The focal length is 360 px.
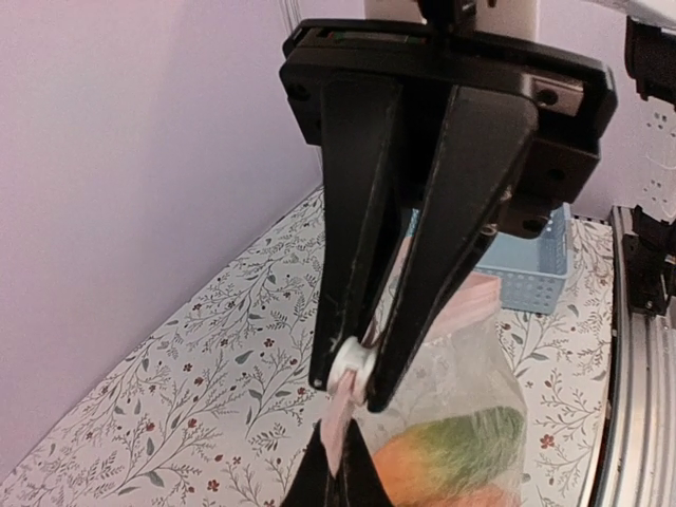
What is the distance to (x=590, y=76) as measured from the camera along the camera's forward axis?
0.071 meters

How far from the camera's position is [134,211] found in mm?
555

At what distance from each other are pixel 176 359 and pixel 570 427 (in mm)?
581

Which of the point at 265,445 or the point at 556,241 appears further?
the point at 556,241

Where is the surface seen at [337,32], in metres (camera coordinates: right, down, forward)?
(0.001, -0.064, 0.093)

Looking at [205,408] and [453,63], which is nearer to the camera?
[453,63]

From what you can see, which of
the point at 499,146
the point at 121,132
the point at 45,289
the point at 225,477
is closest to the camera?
the point at 499,146

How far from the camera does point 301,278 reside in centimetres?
65.2

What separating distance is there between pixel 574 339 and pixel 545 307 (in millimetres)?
63

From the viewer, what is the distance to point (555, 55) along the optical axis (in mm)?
74

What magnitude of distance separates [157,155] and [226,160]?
0.159 m

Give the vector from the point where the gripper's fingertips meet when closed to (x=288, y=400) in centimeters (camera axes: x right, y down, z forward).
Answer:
(-6.2, 14.9, 35.4)

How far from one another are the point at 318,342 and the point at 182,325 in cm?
60.5

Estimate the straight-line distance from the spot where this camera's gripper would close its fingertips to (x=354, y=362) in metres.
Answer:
0.030

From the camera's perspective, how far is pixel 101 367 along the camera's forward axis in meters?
0.533

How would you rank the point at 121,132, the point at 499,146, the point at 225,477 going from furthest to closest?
the point at 121,132 > the point at 225,477 > the point at 499,146

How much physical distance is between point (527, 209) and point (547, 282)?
1.257ft

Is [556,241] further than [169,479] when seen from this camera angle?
Yes

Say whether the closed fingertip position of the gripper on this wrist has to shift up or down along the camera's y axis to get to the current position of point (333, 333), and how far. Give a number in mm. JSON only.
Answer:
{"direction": "up", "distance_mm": 33}

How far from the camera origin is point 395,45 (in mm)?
83

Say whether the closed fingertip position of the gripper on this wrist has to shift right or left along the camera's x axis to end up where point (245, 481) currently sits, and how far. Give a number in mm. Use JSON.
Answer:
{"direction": "left", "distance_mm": 107}

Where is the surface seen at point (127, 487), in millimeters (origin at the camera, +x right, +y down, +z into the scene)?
(-283, 323, 360)

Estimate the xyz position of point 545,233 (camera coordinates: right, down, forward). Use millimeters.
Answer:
(385, -29, 584)

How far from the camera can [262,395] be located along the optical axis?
463mm

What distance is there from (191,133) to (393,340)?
65.7 cm

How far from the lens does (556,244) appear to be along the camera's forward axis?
519 millimetres

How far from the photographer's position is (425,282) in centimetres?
7.4
